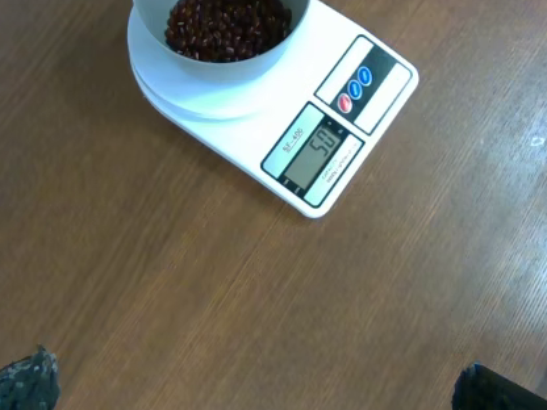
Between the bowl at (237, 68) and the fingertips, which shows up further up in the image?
the bowl at (237, 68)
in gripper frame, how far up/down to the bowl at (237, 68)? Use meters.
up: 0.045 meters
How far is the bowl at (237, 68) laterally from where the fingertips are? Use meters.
left: 0.017 meters
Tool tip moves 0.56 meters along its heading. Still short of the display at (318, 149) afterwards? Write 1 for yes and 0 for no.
0
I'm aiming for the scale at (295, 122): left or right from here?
right
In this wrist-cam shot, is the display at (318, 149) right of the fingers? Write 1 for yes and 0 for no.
1
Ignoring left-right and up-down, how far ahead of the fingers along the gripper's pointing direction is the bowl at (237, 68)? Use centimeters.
23.4 centimeters
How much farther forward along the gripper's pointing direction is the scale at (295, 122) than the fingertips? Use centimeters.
26.4 centimeters
